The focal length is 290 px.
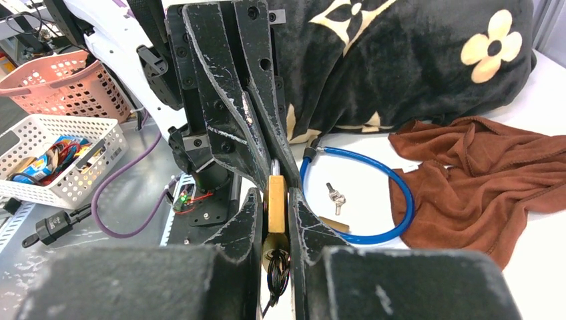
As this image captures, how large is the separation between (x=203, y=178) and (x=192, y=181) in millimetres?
82

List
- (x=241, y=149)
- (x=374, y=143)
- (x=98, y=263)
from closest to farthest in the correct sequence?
(x=98, y=263), (x=241, y=149), (x=374, y=143)

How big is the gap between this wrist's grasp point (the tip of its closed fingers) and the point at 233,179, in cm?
41.4

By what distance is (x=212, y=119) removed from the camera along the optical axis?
19.4 cm

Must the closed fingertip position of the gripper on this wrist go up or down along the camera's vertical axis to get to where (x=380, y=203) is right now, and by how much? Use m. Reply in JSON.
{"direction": "down", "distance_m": 0.052}

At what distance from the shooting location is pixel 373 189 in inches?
19.06

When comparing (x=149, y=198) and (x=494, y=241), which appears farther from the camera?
(x=149, y=198)

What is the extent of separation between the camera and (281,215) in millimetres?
106

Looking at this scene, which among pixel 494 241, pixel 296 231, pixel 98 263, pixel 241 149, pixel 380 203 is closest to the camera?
pixel 98 263

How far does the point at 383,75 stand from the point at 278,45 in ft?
0.618

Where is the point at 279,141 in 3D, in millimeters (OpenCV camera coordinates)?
(-1, -11, 156)

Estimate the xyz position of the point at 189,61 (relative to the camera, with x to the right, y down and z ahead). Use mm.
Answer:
(-58, -63, 182)

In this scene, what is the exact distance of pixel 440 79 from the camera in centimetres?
49.1

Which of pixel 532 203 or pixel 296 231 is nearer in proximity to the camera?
pixel 296 231

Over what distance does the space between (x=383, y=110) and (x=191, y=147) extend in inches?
16.59

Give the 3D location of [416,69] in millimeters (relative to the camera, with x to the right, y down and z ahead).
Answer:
(229, -157, 488)

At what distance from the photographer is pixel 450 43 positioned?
0.465 meters

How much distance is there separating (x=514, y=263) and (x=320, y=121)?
1.170 ft

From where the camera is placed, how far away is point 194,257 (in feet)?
0.111

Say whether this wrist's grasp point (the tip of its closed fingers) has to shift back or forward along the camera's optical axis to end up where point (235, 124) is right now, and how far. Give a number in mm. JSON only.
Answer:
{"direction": "forward", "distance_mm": 41}

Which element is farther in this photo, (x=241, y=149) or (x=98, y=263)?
(x=241, y=149)

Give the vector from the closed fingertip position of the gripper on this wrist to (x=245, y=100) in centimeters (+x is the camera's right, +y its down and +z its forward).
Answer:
(-1.9, -5.1, 1.5)

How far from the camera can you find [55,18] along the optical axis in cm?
39.9

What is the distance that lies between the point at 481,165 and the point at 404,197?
132 mm

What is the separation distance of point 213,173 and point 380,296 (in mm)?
501

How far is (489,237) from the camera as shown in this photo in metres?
0.380

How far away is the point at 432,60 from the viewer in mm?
478
